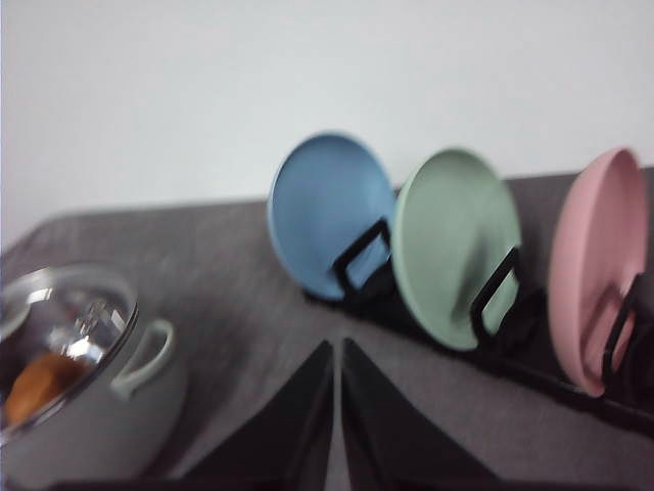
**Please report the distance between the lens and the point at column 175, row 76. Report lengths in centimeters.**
79.5 centimeters

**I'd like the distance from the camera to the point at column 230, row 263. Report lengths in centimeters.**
71.8 centimeters

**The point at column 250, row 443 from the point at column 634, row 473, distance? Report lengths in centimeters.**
39.1 centimeters

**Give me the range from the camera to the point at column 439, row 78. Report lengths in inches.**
26.8 inches

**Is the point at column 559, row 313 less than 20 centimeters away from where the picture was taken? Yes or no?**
No

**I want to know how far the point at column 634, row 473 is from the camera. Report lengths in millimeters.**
350 millimeters

